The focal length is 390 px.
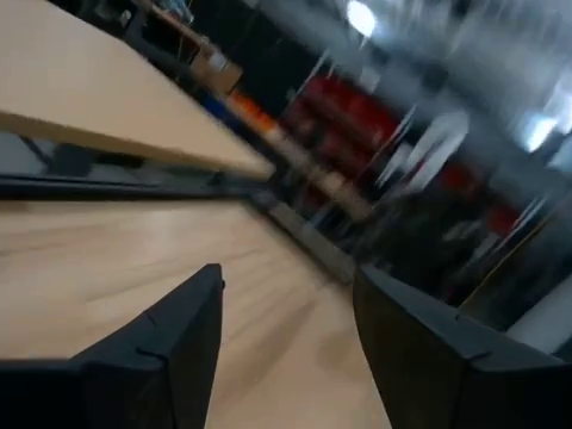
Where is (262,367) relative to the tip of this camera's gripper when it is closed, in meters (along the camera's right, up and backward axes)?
(-0.027, -0.138, -0.287)

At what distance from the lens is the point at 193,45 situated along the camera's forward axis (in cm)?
360.3

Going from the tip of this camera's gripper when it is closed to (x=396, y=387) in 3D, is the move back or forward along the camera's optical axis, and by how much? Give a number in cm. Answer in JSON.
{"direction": "back", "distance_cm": 2.7}

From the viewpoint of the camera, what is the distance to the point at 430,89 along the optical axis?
392.5cm

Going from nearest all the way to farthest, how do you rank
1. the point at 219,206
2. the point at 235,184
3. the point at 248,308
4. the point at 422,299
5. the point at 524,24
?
the point at 422,299 < the point at 248,308 < the point at 219,206 < the point at 235,184 < the point at 524,24

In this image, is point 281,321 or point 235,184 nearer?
point 281,321

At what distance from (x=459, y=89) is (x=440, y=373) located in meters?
4.332

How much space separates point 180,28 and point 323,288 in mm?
3409

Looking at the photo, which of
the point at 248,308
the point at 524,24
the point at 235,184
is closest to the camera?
the point at 248,308

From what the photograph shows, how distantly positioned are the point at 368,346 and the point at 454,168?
426.3 cm

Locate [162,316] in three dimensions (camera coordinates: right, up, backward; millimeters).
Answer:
(-23, -19, -71)

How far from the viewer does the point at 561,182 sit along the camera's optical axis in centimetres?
383.4

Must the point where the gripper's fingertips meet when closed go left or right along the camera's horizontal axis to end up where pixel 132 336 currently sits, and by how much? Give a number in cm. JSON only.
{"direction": "left", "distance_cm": 2.8}

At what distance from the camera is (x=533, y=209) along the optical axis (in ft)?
12.770

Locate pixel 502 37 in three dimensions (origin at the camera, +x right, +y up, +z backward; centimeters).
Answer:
(199.8, 164.0, -369.8)

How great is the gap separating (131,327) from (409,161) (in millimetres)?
2939

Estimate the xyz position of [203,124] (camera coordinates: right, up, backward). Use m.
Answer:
(-0.221, 0.240, -1.018)

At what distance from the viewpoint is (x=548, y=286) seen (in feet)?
13.304

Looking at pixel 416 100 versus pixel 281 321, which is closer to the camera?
pixel 281 321

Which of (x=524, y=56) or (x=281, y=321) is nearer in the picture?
(x=281, y=321)

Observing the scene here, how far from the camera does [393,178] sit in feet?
9.532

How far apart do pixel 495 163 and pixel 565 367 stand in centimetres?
437.2

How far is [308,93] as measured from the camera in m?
4.066

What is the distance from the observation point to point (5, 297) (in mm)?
263

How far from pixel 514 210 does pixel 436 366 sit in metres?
4.454

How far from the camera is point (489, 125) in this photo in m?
3.862

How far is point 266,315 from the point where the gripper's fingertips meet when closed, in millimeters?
399
